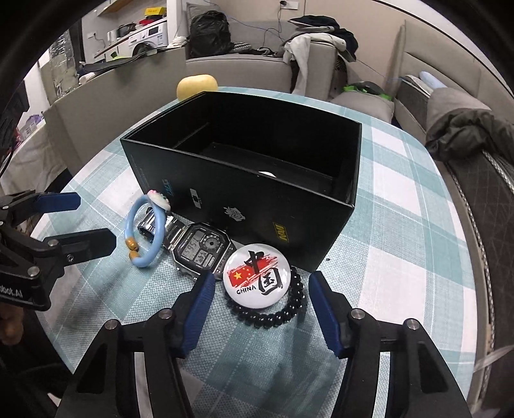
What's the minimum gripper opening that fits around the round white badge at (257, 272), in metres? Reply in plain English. The estimated width of the round white badge at (257, 272) is 0.042 m.
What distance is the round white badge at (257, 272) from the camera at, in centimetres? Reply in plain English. Along the camera's viewing axis, the round white badge at (257, 272) is 12.1 cm out.
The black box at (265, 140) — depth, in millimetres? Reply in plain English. The black box at (265, 140) sits 202 mm from the camera.
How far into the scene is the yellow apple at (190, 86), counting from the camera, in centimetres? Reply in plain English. Seen from the camera, the yellow apple at (190, 86) lies at a depth of 25.9 cm.
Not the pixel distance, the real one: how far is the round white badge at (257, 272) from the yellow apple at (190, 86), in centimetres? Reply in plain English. Going straight from the round white badge at (257, 272) to the yellow apple at (190, 86) covers 31.8 cm.
